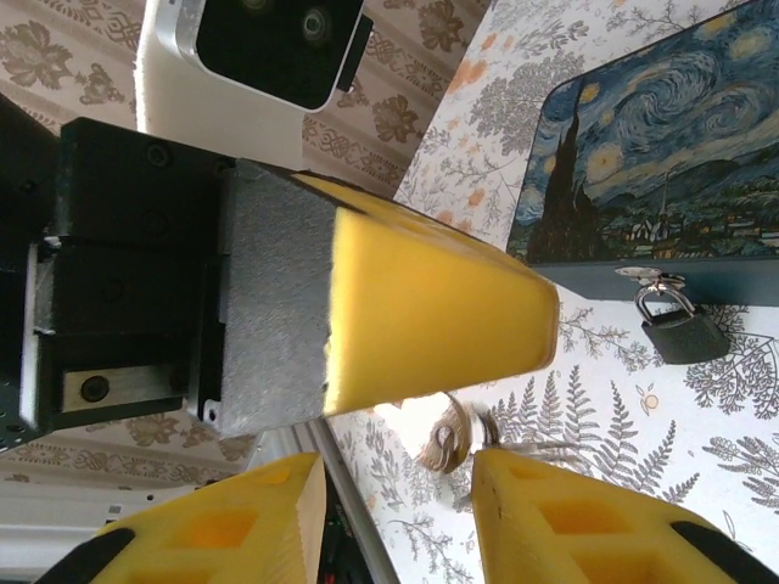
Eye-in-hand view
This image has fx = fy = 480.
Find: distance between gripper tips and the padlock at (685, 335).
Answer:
~0.212 metres
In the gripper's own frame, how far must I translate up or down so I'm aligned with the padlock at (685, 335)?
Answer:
down 0.051 metres
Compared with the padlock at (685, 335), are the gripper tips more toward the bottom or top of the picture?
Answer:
bottom
